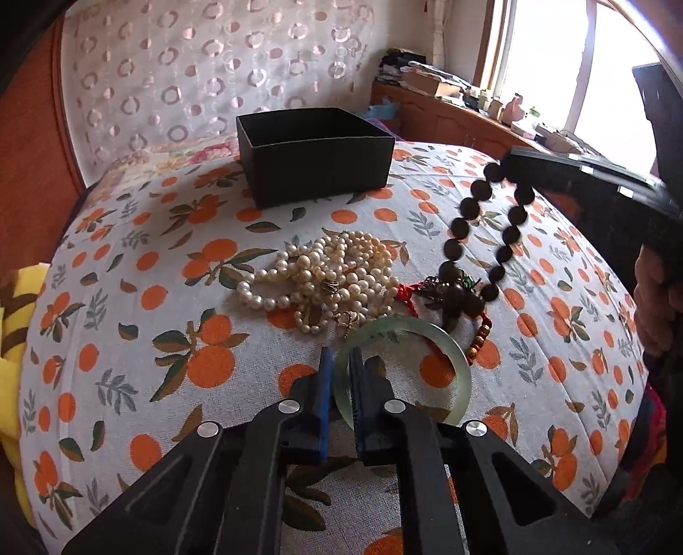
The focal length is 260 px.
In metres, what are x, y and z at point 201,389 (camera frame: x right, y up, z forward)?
(-0.071, -0.050, 0.113)

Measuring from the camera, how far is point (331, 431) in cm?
10.8

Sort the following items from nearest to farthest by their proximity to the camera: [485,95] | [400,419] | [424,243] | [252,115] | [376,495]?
1. [400,419]
2. [376,495]
3. [424,243]
4. [252,115]
5. [485,95]

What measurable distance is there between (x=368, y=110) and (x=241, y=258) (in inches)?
73.86

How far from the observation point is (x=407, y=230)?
0.206 m

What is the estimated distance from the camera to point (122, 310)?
0.436ft

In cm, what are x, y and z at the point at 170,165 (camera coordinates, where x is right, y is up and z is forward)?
(-71.1, 51.9, 83.4)

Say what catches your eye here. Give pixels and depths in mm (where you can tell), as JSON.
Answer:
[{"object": "orange-print spread", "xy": [128, 299], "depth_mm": 139}, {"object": "open black box", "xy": [316, 165], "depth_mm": 195}, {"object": "wooden cabinet", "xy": [448, 120], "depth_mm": 1287}, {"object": "pale green jade bangle", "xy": [431, 337]}]

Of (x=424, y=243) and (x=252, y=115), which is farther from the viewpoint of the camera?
(x=252, y=115)

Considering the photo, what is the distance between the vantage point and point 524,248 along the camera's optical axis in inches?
8.51

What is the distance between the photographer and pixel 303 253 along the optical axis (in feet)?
0.558

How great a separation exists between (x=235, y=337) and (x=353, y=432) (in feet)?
0.257

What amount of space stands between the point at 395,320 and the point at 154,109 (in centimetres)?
213.3

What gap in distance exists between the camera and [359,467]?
0.098 meters

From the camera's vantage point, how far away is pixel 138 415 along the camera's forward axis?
95 mm

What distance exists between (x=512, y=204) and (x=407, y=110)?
1767 mm

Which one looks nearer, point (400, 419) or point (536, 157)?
point (400, 419)

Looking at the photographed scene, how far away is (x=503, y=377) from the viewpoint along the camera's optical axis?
0.131m
